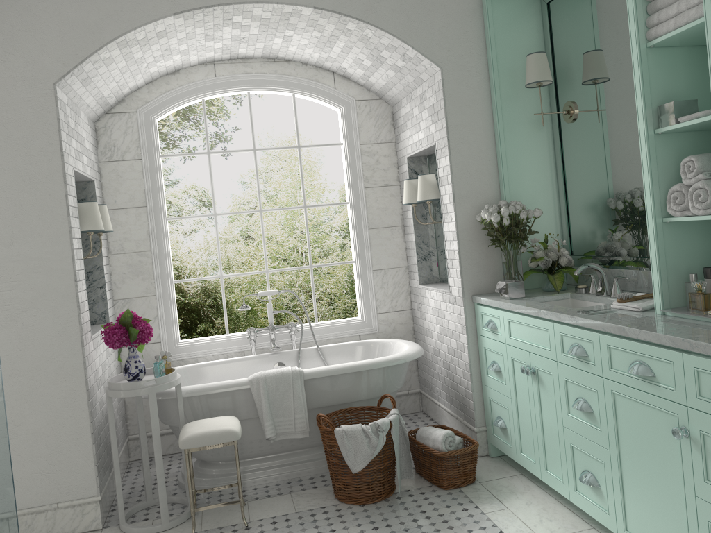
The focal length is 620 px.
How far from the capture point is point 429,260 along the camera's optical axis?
524 cm

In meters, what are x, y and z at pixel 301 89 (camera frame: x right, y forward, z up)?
(-0.46, 5.29, 1.30)

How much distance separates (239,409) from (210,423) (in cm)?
44

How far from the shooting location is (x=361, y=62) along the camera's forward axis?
16.1 feet

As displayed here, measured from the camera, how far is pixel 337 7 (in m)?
4.13

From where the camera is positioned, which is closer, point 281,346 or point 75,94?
point 75,94

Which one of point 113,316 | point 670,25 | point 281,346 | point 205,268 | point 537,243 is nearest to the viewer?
point 670,25

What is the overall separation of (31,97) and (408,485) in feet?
11.1

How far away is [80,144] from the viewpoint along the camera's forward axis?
430cm

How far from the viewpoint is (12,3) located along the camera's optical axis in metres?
3.70

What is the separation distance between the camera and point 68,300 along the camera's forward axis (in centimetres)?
375

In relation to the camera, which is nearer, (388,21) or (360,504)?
(360,504)

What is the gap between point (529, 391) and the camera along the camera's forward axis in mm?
3651

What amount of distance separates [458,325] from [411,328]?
3.60 feet

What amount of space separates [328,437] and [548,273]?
5.93 ft

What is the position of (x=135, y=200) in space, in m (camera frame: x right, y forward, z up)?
(-1.79, 4.99, 0.33)

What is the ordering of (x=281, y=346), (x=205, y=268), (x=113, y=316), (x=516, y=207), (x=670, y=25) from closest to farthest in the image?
(x=670, y=25) → (x=516, y=207) → (x=113, y=316) → (x=281, y=346) → (x=205, y=268)

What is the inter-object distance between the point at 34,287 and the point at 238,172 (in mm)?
6625

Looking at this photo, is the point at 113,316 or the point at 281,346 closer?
the point at 113,316

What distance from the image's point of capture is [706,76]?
295cm

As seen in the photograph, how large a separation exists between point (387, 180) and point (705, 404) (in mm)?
3511

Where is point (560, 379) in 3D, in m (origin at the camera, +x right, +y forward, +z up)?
(1.10, 3.29, -0.75)

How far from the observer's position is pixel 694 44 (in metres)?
2.91
